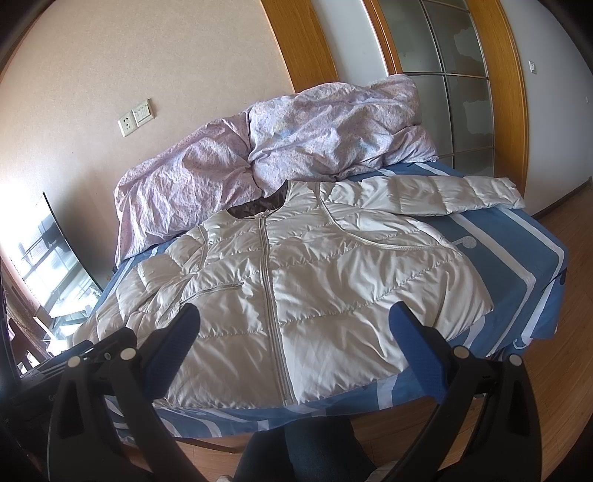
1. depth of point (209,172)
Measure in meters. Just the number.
0.636
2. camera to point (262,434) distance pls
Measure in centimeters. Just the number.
35.2
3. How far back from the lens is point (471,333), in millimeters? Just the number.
185
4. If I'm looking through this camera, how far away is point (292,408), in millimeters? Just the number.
198
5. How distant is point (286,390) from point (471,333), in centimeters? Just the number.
21.5
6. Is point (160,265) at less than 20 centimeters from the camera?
No.
